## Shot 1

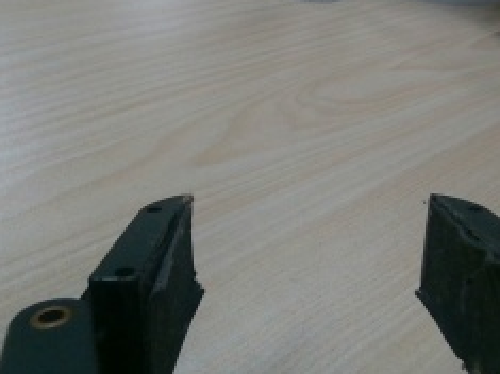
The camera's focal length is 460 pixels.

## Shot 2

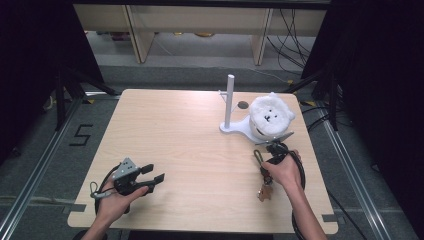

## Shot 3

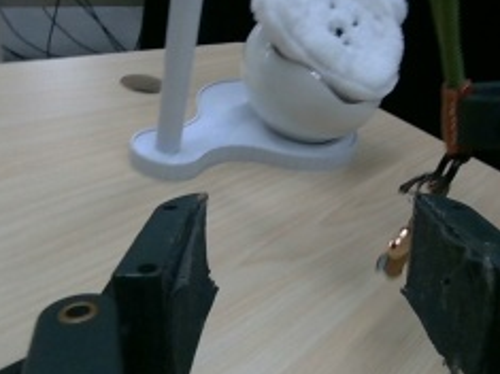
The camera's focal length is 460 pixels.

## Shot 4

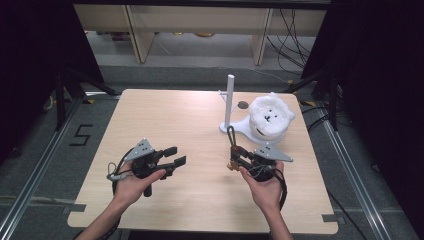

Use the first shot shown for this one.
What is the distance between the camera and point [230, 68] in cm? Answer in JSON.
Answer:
{"value_cm": 27}
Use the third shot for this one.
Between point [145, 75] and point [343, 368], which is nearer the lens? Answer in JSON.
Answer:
{"value": "point [343, 368]"}
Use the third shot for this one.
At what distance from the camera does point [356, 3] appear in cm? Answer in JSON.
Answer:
{"value_cm": 41}
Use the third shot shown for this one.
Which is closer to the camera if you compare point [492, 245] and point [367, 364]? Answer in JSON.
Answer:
{"value": "point [492, 245]"}
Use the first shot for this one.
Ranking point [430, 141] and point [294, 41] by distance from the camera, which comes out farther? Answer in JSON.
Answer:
{"value": "point [294, 41]"}
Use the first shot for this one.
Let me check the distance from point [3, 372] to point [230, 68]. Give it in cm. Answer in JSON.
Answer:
{"value_cm": 23}
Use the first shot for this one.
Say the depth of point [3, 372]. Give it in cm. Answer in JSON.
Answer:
{"value_cm": 6}
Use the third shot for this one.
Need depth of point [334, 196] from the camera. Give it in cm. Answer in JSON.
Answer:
{"value_cm": 39}
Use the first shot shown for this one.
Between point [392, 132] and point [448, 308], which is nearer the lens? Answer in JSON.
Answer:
{"value": "point [448, 308]"}
